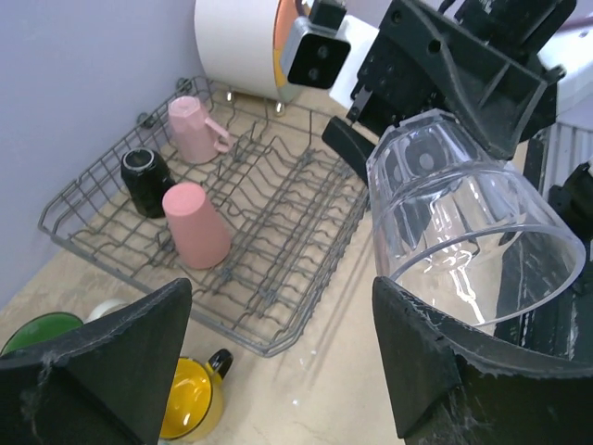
Query: What's the depth to the point at column 89, row 202, in inches?
Result: 24.9 inches
Query: Estimate how far from the lens the point at column 44, row 115 is. In inches, please.
Result: 20.5 inches
Query: For this image, is the camera closer to the point at column 513, row 265 or not, when compared with the point at column 75, row 59? (Y/N)
Result: Y
Query: Range to the point at column 245, row 198, in inches?
Result: 26.7 inches
Query: How far are the point at column 44, row 115 and the point at column 75, row 59 from each other, in inches?
Result: 3.8 inches
